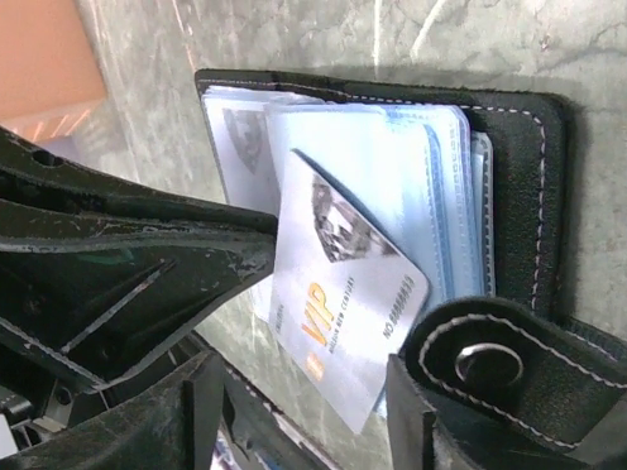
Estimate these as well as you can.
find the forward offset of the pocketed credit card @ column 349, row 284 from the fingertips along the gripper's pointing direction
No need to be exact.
0.02 m.
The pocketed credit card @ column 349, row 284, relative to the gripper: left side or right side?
Right.
